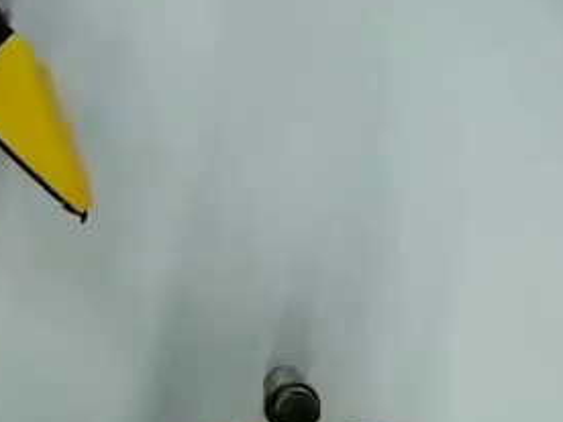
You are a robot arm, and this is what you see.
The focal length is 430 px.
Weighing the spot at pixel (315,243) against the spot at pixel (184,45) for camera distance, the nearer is the spot at pixel (315,243).
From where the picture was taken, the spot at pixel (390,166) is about 18.7cm away.
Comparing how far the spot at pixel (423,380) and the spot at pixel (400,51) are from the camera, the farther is the spot at pixel (400,51).
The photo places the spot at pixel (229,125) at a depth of 18.9cm.
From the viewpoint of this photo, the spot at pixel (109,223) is 17.3cm away.
